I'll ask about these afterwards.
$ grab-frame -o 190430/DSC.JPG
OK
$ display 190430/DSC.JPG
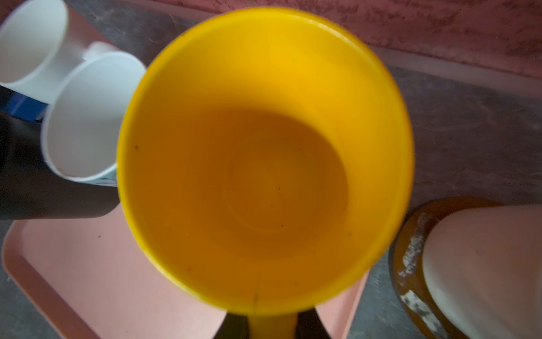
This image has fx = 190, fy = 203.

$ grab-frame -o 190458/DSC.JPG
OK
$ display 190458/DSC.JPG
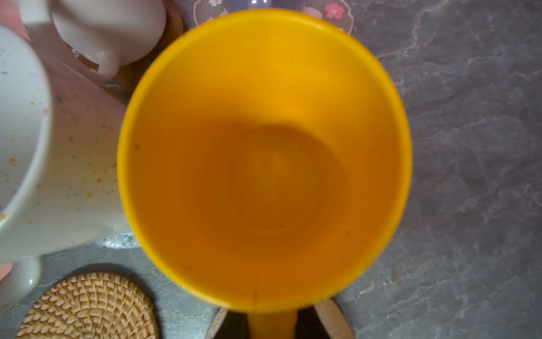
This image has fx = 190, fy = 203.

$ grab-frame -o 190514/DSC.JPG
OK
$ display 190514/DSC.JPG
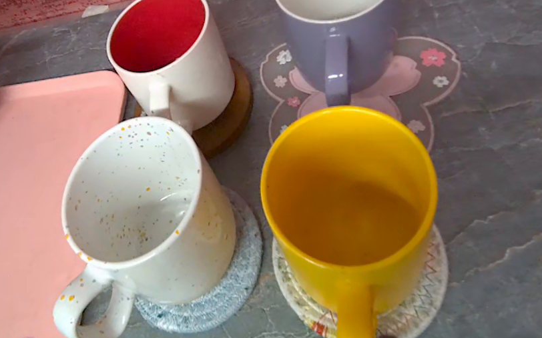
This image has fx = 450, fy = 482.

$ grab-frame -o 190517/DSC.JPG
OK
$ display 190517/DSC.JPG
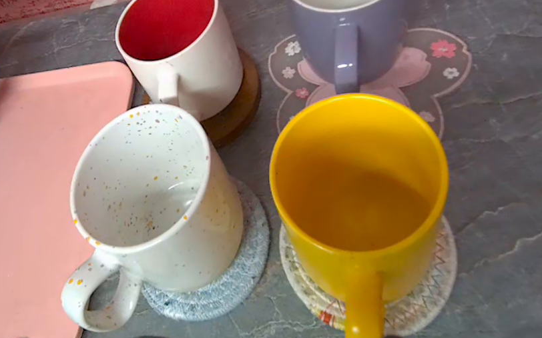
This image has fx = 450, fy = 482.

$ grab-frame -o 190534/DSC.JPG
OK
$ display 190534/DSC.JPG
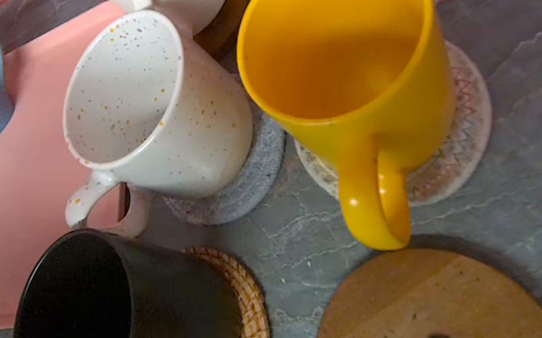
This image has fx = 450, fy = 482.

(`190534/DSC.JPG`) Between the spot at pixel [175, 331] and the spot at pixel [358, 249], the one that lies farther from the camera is the spot at pixel [358, 249].
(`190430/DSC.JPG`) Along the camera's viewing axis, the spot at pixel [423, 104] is 17.9 cm out.
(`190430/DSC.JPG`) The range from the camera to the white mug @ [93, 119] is 14.3 cm.
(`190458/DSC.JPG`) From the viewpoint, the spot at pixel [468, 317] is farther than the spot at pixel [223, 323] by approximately 8.2 cm.
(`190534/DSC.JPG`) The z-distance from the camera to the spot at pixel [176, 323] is 21.8 cm.
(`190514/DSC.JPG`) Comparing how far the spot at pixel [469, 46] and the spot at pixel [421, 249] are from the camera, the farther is the spot at pixel [469, 46].
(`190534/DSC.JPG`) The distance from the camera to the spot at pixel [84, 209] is 23.5 cm.
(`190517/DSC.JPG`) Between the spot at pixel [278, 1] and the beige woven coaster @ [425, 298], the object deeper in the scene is the spot at pixel [278, 1].
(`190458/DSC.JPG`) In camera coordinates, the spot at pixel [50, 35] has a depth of 10.3 cm.
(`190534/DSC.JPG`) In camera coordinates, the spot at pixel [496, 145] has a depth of 25.1 cm.
